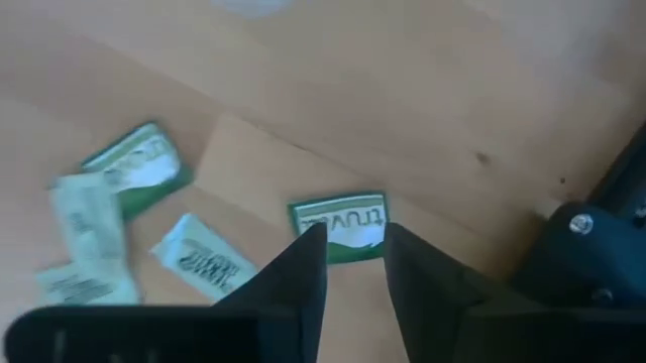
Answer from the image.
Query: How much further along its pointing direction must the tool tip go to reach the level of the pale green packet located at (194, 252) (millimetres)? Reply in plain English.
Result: Along the gripper's pointing direction, the pale green packet located at (194, 252) lies ahead of the fingertips by 59 mm.
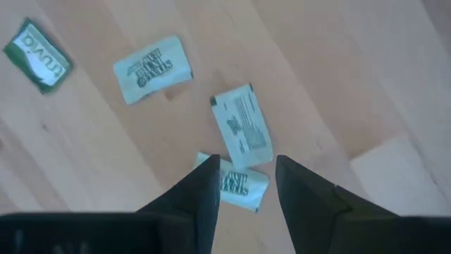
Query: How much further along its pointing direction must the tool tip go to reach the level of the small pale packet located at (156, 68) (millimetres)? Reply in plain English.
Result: Along the gripper's pointing direction, the small pale packet located at (156, 68) lies ahead of the fingertips by 85 mm.
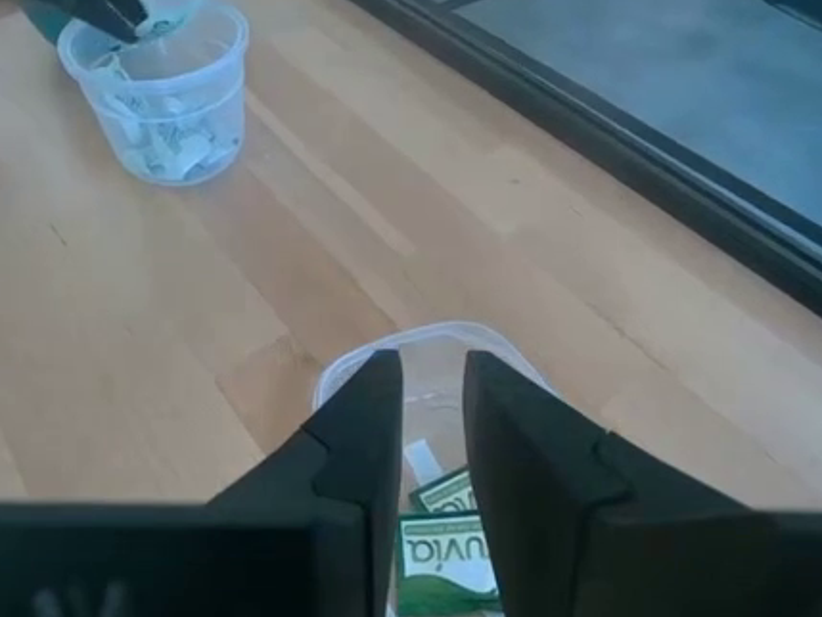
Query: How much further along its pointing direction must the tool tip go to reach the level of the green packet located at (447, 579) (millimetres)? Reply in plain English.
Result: Along the gripper's pointing direction, the green packet located at (447, 579) lies ahead of the fingertips by 95 mm.
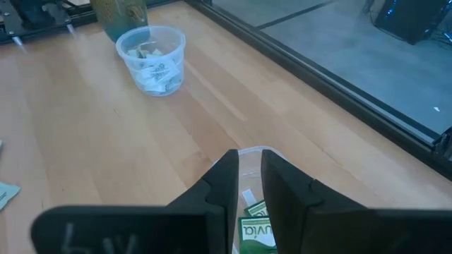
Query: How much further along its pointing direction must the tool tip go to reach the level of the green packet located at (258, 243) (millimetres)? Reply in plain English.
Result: Along the gripper's pointing direction, the green packet located at (258, 243) lies ahead of the fingertips by 82 mm.
